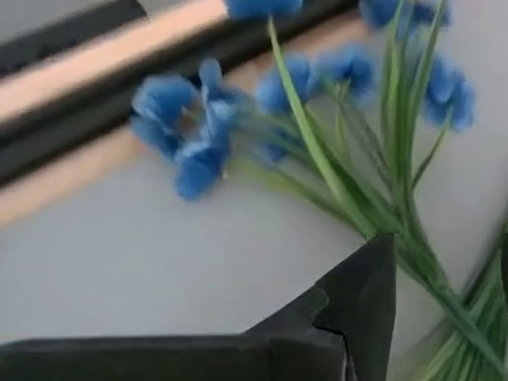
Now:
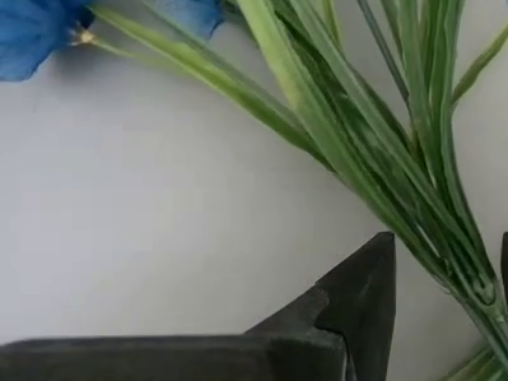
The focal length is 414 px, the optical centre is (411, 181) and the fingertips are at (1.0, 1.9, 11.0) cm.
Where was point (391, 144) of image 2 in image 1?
[385, 213]
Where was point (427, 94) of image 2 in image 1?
[400, 185]
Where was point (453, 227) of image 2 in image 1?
[420, 255]
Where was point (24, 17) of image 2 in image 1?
[200, 167]
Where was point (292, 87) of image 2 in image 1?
[335, 187]
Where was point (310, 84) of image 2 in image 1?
[339, 188]
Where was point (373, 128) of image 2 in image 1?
[375, 206]
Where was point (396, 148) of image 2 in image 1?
[387, 215]
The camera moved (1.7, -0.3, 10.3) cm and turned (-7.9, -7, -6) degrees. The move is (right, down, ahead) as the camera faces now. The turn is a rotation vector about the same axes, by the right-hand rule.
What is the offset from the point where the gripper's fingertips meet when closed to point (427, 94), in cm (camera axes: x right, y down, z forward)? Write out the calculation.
In image 1: (400, 185)
Lens distortion: small
Without the rotation = (400, 185) rotated by (7.9, 7, 6) degrees = (453, 129)
Disparity in y = 129 − 94 = 35 px
Pixels from centre = 129 − 181 = -52 px
Depth = (focal length × move down − pixels from centre × move ahead) ÷ disparity = (414 × (-0.3) − (-52) × 10.3) ÷ 35 = (-124.2 − (-535.6)) ÷ 35 = 411.4 ÷ 35 = 11.8 cm
Right of the camera = (x − centre x) × depth ÷ focal length = (427 − 411) × 11.8 ÷ 414 = 0.5 cm
Down from the camera = (y − centre y) × depth ÷ focal length = (94 − 181) × 11.8 ÷ 414 = -2.5 cm
Offset = (right, down, depth) − fingertips = (0.5, -2.5, 11.8) − (1.0, 1.9, 11.0) = (-0.5, -4.4, 0.8) cm
Is that point where the fingertips would close? no
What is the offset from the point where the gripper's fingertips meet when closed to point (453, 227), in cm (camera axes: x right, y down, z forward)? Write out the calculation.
In image 1: (420, 255)
Lens distortion: small
Without the rotation = (420, 255) rotated by (7.9, 7, 6) degrees = (466, 201)
Disparity in y = 201 − 227 = -26 px
Pixels from centre = 201 − 181 = 20 px
Depth = (focal length × move down − pixels from centre × move ahead) ÷ disparity = (414 × (-0.3) − 20 × 10.3) ÷ (-26) = (-124.2 − 206) ÷ (-26) = -330.2 ÷ (-26) = 12.7 cm
Right of the camera = (x − centre x) × depth ÷ focal length = (453 − 411) × 12.7 ÷ 414 = 1.3 cm
Down from the camera = (y − centre y) × depth ÷ focal length = (227 − 181) × 12.7 ÷ 414 = 1.4 cm
Offset = (right, down, depth) − fingertips = (1.3, 1.4, 12.7) − (1.0, 1.9, 11.0) = (0.3, -0.5, 1.7) cm
Is that point where the fingertips would close? no
